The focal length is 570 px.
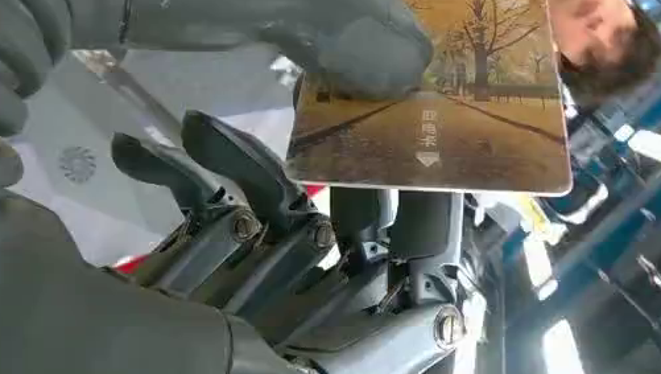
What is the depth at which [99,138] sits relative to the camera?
1.481m

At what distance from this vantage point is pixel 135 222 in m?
1.505

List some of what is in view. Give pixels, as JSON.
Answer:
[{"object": "hotel card", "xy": [447, 81]}]

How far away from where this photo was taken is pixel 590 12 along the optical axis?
93.6 cm

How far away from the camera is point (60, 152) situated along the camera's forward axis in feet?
4.887

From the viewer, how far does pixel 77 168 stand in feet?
4.830
